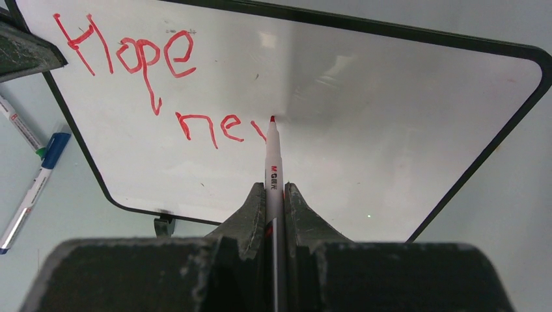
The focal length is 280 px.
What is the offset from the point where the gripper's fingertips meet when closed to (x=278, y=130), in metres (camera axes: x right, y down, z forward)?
(0.001, -0.036, 0.047)

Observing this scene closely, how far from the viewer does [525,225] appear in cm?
31.6

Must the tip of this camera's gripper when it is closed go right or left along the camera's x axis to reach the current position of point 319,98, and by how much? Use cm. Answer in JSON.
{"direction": "right", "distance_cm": 2.6}

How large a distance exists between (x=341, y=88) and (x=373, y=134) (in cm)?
4.2

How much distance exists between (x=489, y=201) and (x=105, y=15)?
397mm

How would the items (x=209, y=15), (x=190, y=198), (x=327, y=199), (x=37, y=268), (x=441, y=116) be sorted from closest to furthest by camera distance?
(x=209, y=15)
(x=441, y=116)
(x=327, y=199)
(x=190, y=198)
(x=37, y=268)

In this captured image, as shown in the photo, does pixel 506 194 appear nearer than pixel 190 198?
No

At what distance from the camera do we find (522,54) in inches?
5.60

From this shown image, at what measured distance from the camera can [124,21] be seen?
0.156 meters

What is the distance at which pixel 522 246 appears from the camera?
31.5 centimetres

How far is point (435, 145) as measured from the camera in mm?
188

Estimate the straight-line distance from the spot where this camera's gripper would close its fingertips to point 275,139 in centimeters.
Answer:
3.7

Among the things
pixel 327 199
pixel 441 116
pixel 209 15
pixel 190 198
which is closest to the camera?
pixel 209 15

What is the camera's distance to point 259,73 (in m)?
0.168

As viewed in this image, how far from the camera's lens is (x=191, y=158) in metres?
0.225

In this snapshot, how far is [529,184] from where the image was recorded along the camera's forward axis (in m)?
0.319

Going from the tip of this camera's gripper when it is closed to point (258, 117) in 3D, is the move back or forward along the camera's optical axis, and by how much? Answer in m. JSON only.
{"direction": "forward", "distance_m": 0.041}

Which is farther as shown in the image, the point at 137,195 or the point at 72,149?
the point at 72,149

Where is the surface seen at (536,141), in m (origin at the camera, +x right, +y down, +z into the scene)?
(0.299, -0.019, 0.321)

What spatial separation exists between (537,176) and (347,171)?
0.267 meters

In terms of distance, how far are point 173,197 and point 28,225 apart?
179 mm

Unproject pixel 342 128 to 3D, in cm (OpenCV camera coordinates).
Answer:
(4.3, -2.0, 18.8)

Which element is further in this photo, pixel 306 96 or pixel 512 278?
pixel 512 278

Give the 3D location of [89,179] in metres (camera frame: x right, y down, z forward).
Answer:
(-0.207, 0.024, 0.304)

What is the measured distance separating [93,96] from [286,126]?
136 mm

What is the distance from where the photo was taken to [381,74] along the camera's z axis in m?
0.159

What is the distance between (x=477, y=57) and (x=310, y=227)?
134 mm
